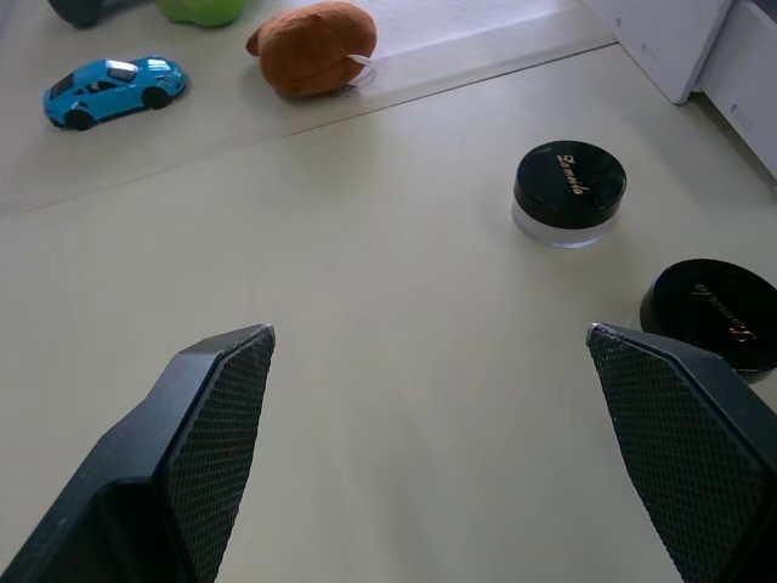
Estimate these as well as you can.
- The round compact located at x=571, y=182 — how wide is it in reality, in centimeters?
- Best guess: 5 cm.
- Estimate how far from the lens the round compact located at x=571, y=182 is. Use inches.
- I'd say 9 in.
